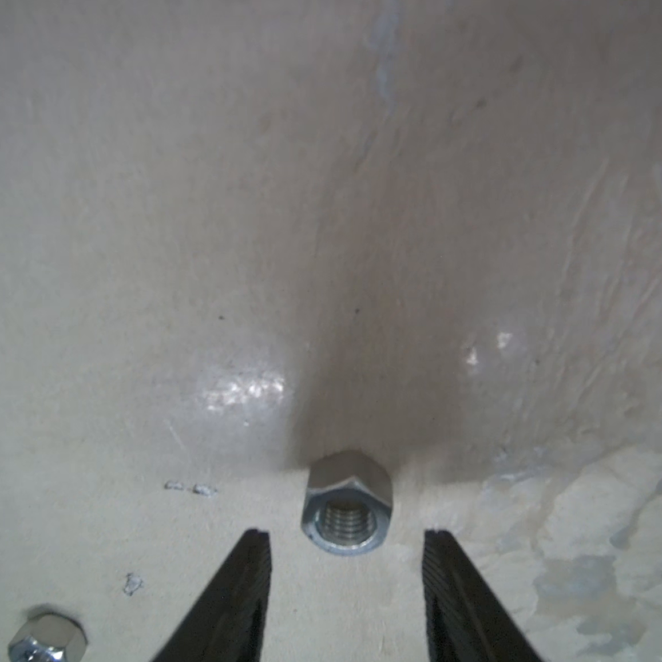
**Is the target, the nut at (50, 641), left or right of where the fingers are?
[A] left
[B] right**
[A] left

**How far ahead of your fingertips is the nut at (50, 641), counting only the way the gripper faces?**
0.017 m.

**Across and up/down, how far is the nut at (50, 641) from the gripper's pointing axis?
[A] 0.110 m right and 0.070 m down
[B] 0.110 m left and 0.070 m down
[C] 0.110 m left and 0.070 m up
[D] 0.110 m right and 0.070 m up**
[B] 0.110 m left and 0.070 m down

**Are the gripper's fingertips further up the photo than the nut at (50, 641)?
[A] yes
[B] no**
[A] yes

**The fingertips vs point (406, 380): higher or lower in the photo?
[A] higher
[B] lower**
[B] lower

